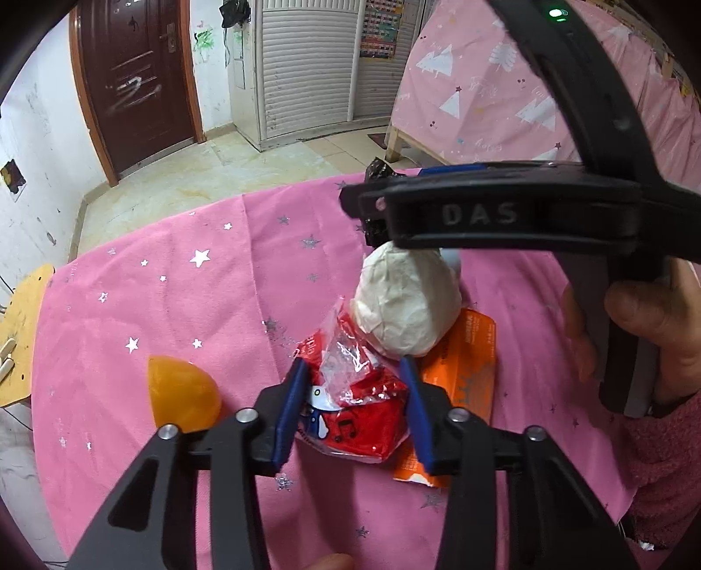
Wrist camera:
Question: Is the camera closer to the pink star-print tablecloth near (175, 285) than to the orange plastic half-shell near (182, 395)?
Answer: No.

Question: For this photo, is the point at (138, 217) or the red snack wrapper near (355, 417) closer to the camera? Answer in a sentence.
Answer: Of the two, the point at (138, 217) and the red snack wrapper near (355, 417), the one nearest the camera is the red snack wrapper near (355, 417).

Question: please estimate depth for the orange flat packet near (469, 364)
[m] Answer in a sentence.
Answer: From the lens, the orange flat packet near (469, 364) is about 0.117 m away.

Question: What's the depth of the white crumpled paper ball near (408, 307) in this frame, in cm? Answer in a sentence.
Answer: The estimated depth of the white crumpled paper ball near (408, 307) from the camera is 11.2 cm.

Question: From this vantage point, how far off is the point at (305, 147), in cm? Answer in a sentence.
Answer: In this image, the depth of the point at (305, 147) is roughly 165.3 cm.

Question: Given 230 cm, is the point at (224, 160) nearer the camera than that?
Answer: Yes.

